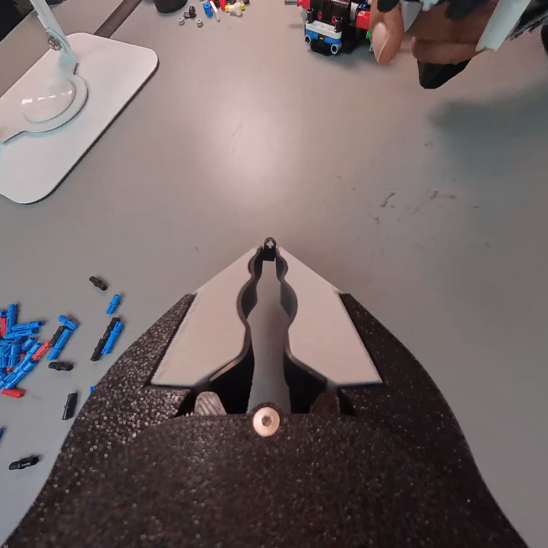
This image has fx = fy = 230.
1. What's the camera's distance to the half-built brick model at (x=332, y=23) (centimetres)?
Looks like 21.9 cm.
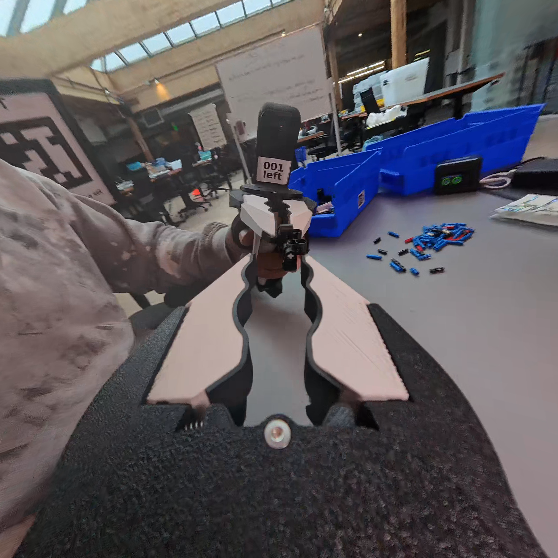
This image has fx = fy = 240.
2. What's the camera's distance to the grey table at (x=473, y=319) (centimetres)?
Looks like 23.3 cm.
